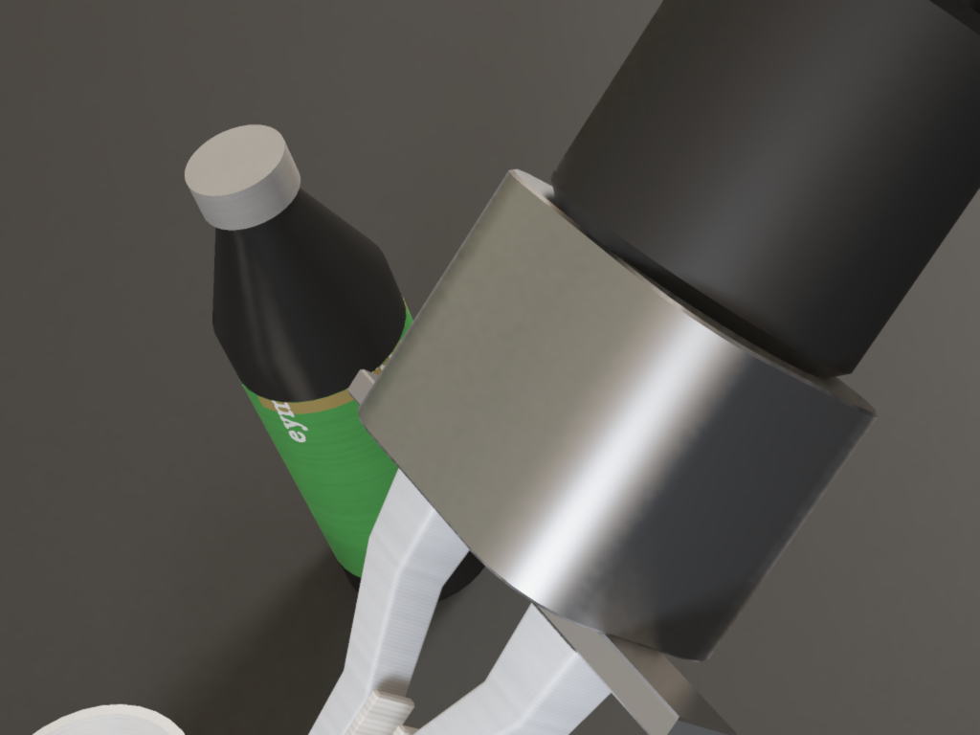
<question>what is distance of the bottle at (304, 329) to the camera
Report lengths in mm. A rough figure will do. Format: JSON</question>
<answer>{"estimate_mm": 532}</answer>
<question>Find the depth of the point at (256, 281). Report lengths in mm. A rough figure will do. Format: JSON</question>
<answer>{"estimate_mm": 528}</answer>
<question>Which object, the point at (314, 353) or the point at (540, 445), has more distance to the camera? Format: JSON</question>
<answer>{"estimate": "point at (314, 353)"}</answer>
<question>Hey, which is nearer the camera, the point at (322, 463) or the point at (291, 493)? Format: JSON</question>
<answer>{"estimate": "point at (322, 463)"}</answer>
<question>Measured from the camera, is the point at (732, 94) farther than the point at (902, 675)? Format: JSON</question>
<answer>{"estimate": false}</answer>
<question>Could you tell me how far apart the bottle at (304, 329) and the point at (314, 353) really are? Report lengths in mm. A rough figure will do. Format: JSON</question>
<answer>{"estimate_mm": 8}</answer>
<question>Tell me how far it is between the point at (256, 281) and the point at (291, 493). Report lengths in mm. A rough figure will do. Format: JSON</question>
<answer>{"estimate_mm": 163}</answer>
